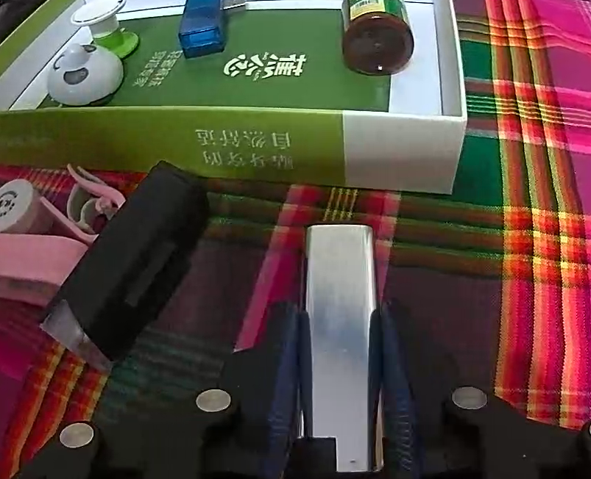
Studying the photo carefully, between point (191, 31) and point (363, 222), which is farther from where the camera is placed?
point (191, 31)

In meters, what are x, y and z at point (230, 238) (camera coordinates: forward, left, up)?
(0.153, 0.022, 0.000)

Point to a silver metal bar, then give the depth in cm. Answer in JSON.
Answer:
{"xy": [338, 295], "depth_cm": 12.7}

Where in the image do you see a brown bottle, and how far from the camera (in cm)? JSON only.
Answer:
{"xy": [375, 23], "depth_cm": 16.7}

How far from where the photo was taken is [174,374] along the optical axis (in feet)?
0.420

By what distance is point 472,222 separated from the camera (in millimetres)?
143

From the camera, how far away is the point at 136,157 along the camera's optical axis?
164mm

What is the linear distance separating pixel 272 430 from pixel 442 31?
182 millimetres

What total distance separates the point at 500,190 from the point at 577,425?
3.37 inches

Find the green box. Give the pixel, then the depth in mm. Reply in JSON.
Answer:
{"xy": [191, 148], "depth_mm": 154}

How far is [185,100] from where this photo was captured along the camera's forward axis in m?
0.197

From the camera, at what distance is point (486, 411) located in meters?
0.074

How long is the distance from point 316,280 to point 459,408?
0.063 meters

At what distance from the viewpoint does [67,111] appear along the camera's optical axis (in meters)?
0.149

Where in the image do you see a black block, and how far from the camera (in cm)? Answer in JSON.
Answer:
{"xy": [132, 266], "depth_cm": 12.2}

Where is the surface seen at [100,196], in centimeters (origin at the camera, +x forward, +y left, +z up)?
(15.1, 7.0, 1.4)

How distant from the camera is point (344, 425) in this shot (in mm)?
109

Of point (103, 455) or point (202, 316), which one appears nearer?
point (103, 455)

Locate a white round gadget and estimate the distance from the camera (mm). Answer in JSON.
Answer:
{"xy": [85, 71], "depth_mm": 194}

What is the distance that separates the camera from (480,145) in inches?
6.35

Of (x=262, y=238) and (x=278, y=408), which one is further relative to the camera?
(x=262, y=238)

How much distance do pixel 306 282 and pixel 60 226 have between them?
9.3 cm
